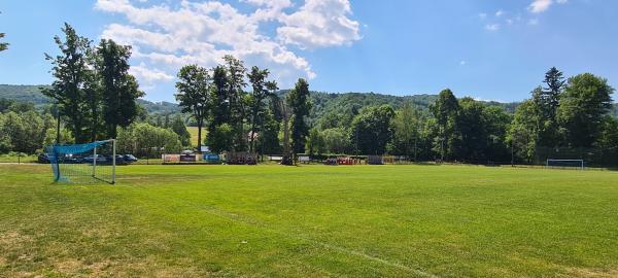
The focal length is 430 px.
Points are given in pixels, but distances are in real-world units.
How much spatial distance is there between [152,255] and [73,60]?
6470cm

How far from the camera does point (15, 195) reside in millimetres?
17156

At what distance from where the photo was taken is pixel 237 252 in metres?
8.59

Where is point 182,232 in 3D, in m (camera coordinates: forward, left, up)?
(10.53, 3.09, -2.28)

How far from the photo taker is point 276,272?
736 cm

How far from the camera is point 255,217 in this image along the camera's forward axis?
12.8 m

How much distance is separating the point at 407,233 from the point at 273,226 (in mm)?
3499

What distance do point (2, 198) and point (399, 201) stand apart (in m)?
15.1

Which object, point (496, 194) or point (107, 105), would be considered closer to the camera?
point (496, 194)

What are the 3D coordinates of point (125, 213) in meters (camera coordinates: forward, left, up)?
(13.28, 5.68, -2.31)

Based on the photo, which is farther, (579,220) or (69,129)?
(69,129)

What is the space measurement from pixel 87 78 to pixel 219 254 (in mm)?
65275

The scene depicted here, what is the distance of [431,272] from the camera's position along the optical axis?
7.43 metres

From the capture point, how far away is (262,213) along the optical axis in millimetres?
13609

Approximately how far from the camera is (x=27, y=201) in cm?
1549

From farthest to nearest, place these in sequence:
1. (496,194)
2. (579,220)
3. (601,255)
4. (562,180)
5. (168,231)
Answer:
(562,180) → (496,194) → (579,220) → (168,231) → (601,255)

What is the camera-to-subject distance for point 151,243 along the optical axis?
934 cm

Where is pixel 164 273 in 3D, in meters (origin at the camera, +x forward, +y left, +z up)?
(7.30, 2.46, -2.28)

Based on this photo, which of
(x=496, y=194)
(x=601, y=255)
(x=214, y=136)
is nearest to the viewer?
(x=601, y=255)

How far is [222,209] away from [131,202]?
4043mm

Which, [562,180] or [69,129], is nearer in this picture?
[562,180]

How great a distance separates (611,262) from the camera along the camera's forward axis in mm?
8281

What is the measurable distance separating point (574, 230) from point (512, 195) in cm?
938
